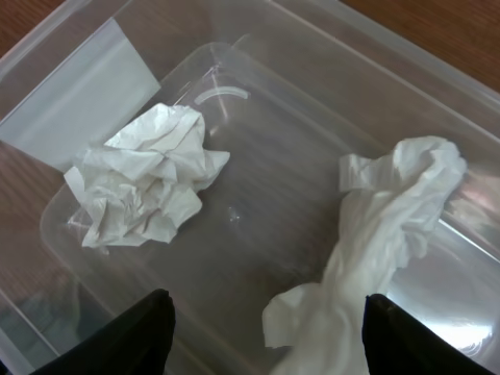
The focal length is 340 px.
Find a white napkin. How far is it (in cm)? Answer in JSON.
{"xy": [135, 177], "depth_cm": 15.6}
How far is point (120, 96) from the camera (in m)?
0.204
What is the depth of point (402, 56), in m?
0.141
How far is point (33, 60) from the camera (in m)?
0.152
